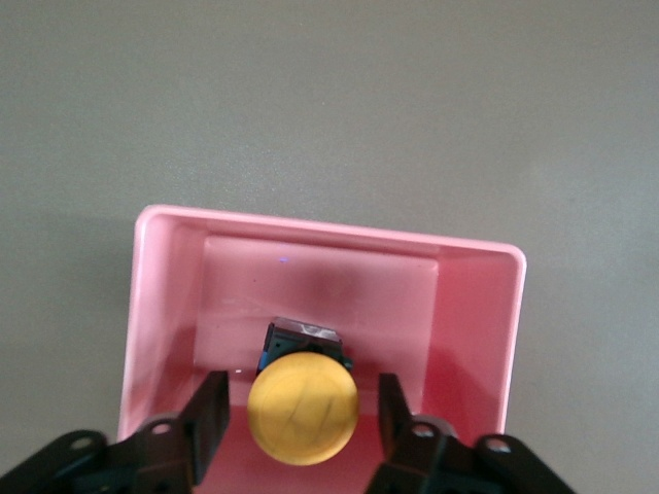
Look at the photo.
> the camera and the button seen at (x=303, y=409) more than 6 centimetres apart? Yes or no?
Yes
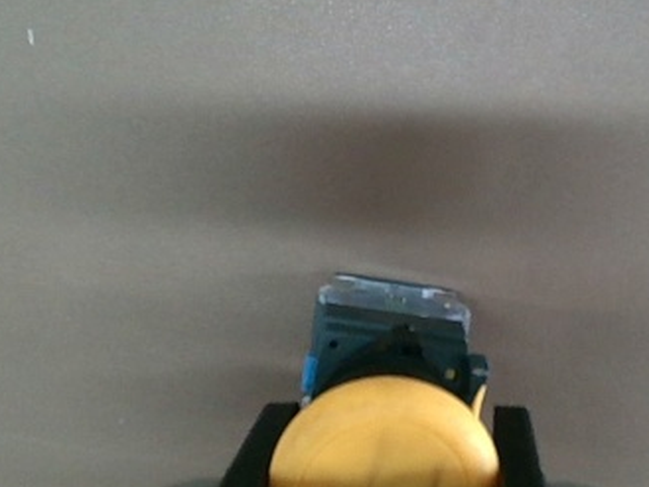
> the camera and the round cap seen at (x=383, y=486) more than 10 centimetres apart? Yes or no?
Yes
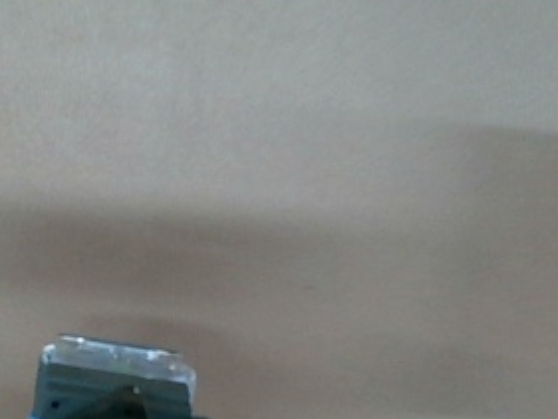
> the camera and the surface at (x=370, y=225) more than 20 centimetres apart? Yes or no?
Yes
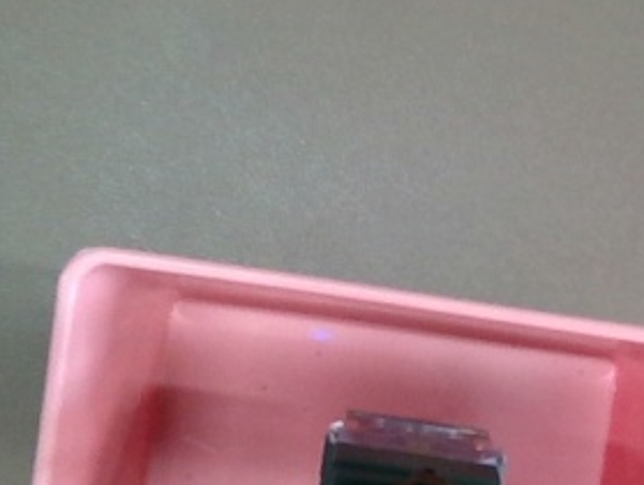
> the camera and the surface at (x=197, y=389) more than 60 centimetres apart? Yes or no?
No
